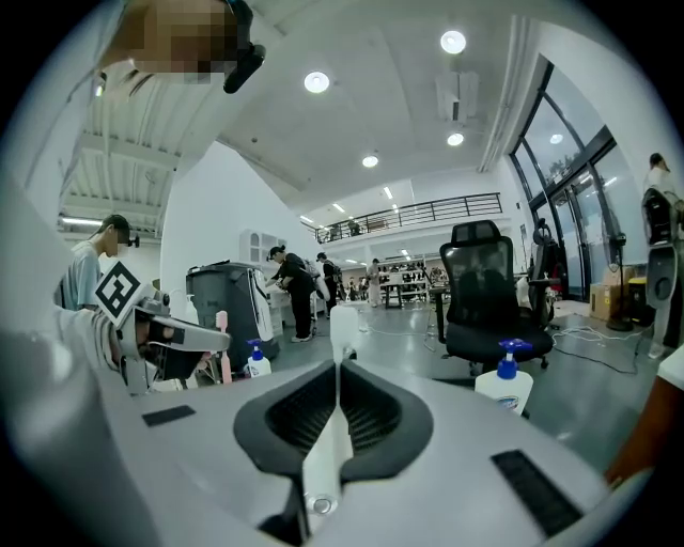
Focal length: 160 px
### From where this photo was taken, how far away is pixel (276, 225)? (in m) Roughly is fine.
3.34 m

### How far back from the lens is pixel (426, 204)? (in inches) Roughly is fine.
204 in

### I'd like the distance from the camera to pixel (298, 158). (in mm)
4875 mm

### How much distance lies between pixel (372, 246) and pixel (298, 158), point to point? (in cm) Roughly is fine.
421 cm

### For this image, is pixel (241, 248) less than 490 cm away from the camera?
yes

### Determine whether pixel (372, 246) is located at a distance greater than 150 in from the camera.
yes

